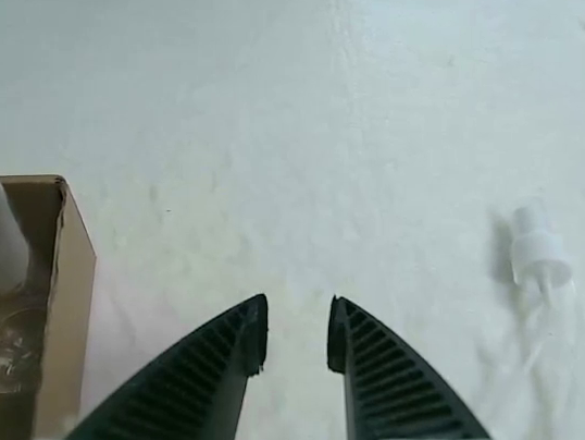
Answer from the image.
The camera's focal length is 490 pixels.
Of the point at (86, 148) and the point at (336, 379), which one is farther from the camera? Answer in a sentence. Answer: The point at (86, 148) is further.
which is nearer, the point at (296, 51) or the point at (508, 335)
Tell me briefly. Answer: The point at (508, 335).
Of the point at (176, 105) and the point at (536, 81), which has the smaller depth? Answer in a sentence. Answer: The closer one is the point at (176, 105).
